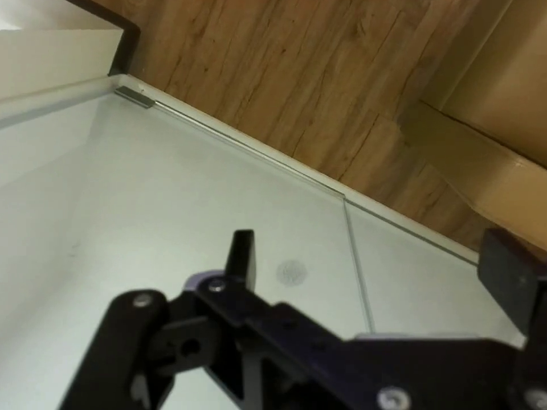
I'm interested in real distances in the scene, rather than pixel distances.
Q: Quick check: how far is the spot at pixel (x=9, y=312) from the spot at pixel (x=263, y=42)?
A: 1.00 m
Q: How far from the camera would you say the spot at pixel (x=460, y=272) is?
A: 1.31 m
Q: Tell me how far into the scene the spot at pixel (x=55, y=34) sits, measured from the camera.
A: 0.85 m
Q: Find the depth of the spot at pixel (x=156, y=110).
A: 1.28 m
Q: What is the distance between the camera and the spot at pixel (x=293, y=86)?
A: 1.27 m
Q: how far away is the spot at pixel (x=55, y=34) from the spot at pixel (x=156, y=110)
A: 0.44 m
